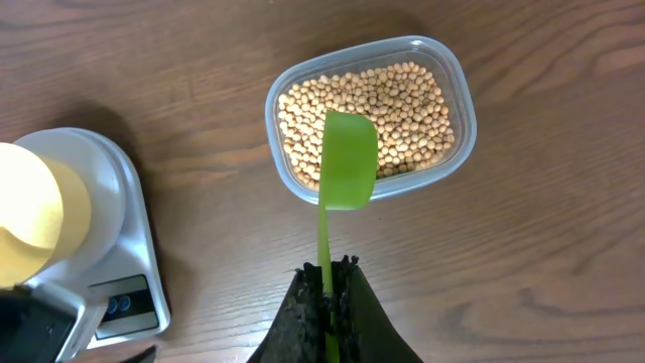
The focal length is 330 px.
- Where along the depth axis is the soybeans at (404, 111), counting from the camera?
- The camera is 278 millimeters from the soybeans at (404, 111).
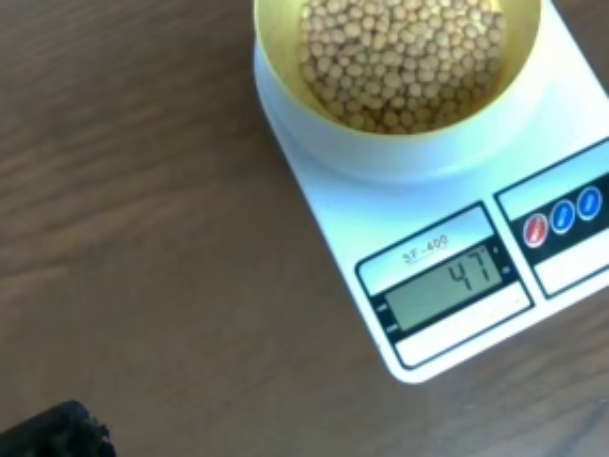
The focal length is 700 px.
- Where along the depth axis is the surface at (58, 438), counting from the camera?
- The camera is 92 millimeters from the surface at (58, 438).
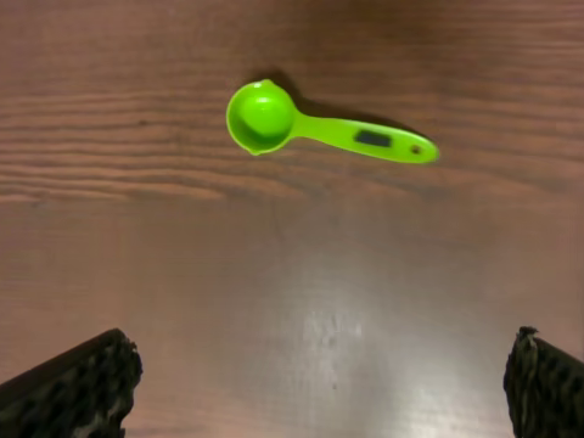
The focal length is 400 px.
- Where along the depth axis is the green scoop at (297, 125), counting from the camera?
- The camera is 264 millimeters from the green scoop at (297, 125).
